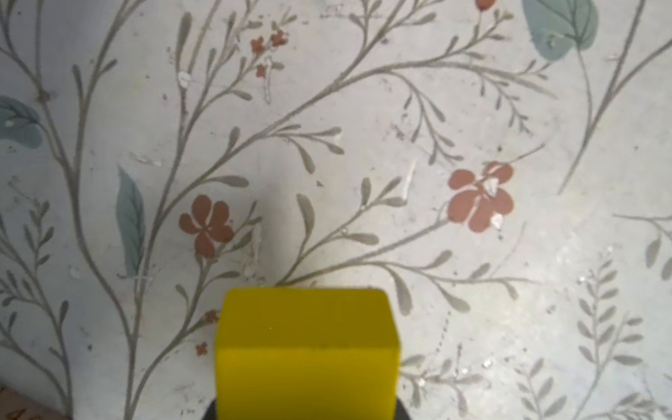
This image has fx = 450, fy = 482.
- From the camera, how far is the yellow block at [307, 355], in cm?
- Roughly 7.5 cm from the viewpoint.
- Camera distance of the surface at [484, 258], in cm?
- 13.0 cm or so.
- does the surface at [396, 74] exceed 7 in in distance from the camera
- no
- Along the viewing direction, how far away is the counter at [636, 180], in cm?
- The camera is 12.6 cm from the counter at [636, 180].
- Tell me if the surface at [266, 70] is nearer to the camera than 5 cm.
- no
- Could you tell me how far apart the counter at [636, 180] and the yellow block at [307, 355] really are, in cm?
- Approximately 10.2 cm.
